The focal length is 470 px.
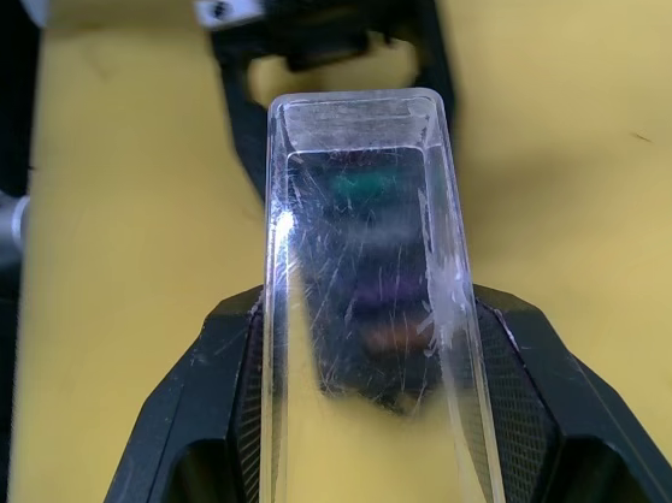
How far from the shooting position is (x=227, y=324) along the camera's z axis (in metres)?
0.077

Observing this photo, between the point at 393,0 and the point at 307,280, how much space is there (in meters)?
0.108

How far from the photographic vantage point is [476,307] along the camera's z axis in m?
0.089

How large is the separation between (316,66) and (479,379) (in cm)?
14.2

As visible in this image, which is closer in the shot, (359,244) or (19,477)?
(359,244)

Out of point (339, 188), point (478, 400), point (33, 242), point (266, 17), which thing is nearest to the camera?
point (478, 400)

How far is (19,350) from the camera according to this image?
17.7cm

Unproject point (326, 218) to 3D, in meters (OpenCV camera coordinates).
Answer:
(-0.002, -0.007, 0.103)

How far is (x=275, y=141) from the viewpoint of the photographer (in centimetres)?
10.8

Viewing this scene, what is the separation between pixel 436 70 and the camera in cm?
15.9

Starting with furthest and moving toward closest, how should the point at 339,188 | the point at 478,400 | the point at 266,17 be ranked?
1. the point at 266,17
2. the point at 339,188
3. the point at 478,400

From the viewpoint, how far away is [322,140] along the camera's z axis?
10.8 centimetres

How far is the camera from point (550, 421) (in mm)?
61

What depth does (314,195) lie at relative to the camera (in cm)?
10.5

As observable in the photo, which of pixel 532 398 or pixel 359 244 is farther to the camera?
pixel 359 244

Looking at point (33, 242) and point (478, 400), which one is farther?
point (33, 242)

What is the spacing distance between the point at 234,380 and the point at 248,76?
132mm

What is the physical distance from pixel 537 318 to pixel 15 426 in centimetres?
18.3

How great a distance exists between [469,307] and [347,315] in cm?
2.4

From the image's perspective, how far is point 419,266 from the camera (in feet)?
0.322

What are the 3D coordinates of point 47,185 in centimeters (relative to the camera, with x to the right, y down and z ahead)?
(-12.8, -2.9, 20.4)

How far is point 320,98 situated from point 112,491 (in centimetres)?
8.4

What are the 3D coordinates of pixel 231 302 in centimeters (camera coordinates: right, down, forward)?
(-2.0, 1.0, 8.8)
